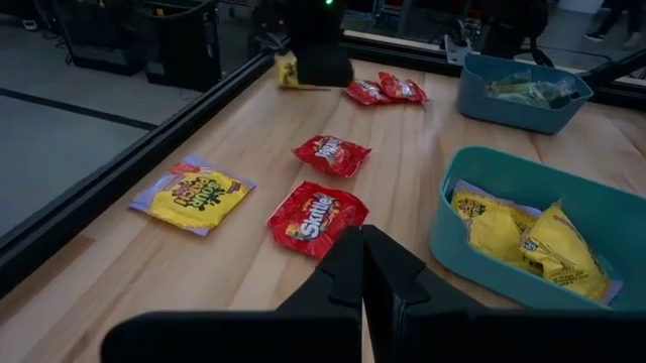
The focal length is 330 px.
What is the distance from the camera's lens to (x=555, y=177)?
256 mm

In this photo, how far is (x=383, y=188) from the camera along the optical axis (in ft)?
1.034

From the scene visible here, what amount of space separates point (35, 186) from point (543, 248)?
1860mm

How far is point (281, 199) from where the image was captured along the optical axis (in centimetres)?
28.9

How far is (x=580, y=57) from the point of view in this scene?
312.8 centimetres

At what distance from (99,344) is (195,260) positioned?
70 millimetres

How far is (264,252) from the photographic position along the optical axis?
0.798 ft

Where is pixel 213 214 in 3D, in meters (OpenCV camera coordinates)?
(-0.088, 0.023, 0.258)

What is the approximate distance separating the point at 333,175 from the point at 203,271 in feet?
0.492

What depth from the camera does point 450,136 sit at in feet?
1.331

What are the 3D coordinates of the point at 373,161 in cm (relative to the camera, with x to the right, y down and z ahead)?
(5.2, -2.4, 34.8)

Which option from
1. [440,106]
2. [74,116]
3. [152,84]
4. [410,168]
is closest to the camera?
[410,168]

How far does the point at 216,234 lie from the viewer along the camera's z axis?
0.252 m

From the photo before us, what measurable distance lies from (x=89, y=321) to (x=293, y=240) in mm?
133

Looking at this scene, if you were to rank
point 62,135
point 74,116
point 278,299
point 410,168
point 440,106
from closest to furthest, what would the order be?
point 278,299 → point 410,168 → point 440,106 → point 62,135 → point 74,116

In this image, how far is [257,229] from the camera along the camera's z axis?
0.851ft

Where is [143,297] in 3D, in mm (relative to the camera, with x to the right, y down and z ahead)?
(-115, 72, 206)

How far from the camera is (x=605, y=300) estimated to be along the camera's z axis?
0.747 feet

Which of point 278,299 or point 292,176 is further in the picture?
point 292,176

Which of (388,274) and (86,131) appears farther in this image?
(86,131)

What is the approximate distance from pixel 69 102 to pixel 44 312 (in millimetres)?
2361

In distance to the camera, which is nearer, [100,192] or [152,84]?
[100,192]

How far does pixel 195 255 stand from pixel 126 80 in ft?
8.434
